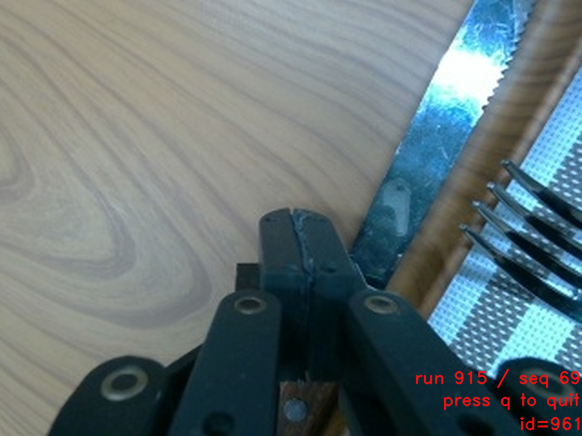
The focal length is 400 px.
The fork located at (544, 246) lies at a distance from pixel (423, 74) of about 5.5 centimetres.
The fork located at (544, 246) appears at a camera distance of 10.7 centimetres.
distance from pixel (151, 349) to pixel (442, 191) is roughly 9.6 centimetres
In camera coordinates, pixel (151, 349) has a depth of 11.8 centimetres.
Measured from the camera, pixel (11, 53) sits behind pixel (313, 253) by 4.8 centimetres.
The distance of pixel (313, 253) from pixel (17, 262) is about 10.8 centimetres.
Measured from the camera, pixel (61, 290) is 12.3 centimetres away.
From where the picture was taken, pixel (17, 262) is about 12.5 centimetres away.
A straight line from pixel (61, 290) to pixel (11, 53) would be 8.3 centimetres long.
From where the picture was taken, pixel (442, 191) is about 10.7 centimetres away.
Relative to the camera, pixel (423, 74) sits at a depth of 10.9 centimetres.
